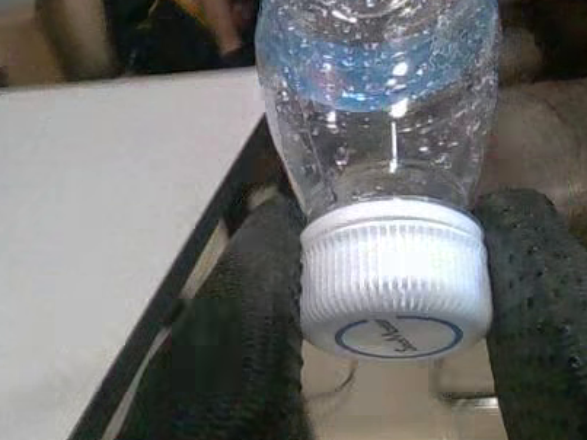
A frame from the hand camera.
greater camera distance (the surface at (75,413), the surface at (273,219)): The surface at (75,413)
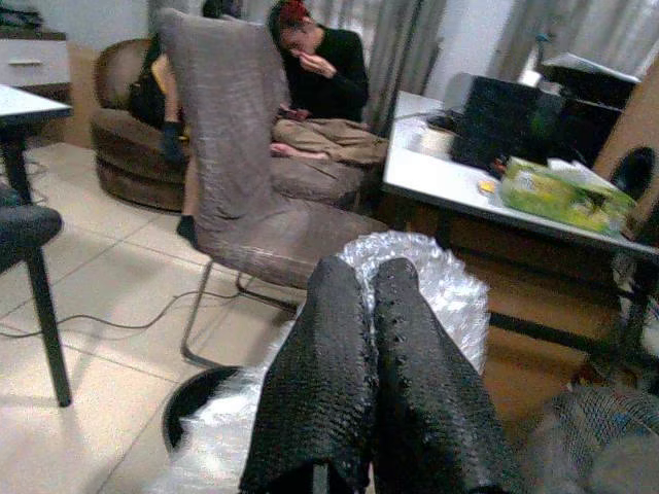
greater camera distance (the grey-brown chair at (232,175), the surface at (22,212)): The grey-brown chair at (232,175)
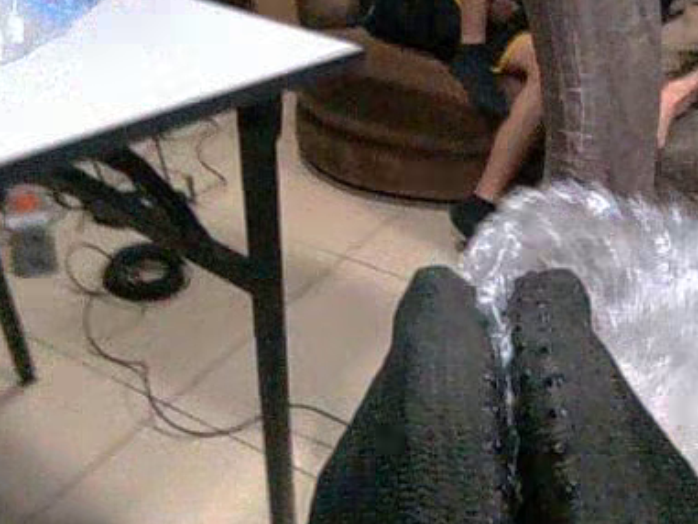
greater camera distance (the surface at (273,396), the surface at (675,306)): The surface at (273,396)
